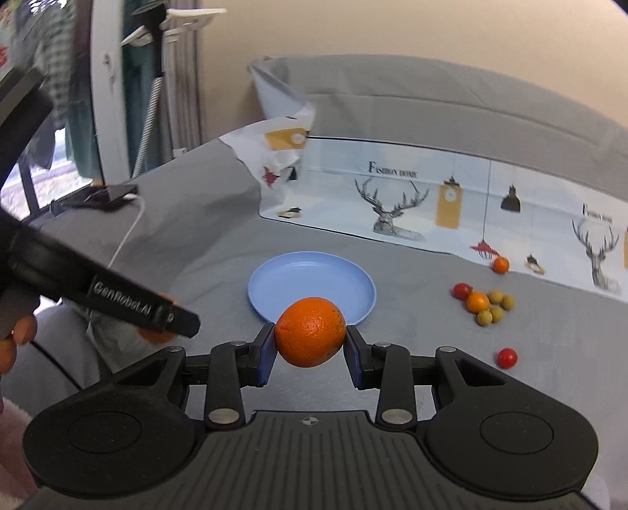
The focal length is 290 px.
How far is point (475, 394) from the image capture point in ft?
0.198

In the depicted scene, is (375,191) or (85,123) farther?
(85,123)

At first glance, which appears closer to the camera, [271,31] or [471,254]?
[471,254]

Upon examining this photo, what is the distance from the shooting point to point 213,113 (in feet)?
3.409

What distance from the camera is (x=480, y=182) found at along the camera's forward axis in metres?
0.621

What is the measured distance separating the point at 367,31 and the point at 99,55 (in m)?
1.007

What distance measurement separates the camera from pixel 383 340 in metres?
0.391

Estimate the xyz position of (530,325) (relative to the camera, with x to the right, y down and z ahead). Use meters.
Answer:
(0.380, 0.109, 0.396)

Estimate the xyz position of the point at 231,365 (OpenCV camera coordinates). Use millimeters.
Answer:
(-24, 30, 81)

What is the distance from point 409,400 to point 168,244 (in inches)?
18.24

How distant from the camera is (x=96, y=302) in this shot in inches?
4.06

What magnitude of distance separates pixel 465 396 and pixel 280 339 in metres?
0.085

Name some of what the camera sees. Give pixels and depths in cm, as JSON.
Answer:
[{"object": "round light-blue plastic plate", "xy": [311, 289], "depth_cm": 47.6}]

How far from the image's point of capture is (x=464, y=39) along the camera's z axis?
1.901 feet

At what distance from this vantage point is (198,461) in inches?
1.65

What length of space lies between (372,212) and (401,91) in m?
0.330

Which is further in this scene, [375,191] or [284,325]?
[375,191]

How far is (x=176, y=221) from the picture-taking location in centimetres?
45.4
